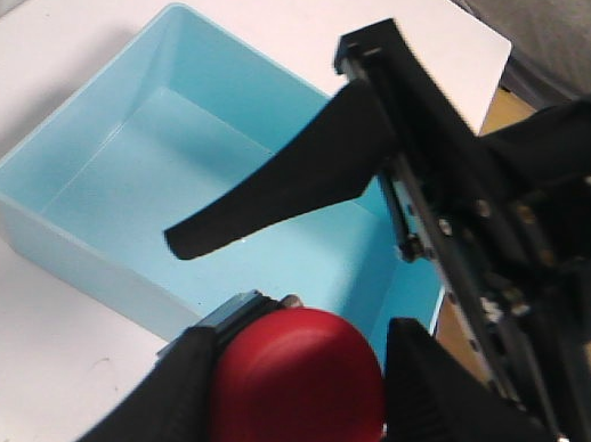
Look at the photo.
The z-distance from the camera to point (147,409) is 81 mm.
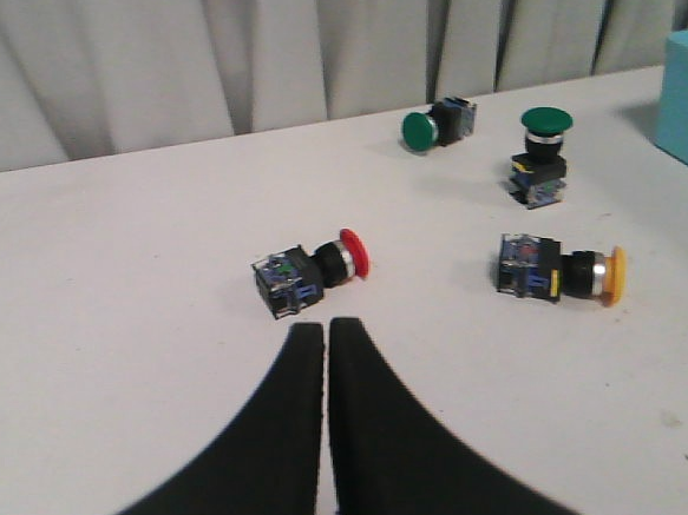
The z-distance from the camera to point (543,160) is 457 mm.
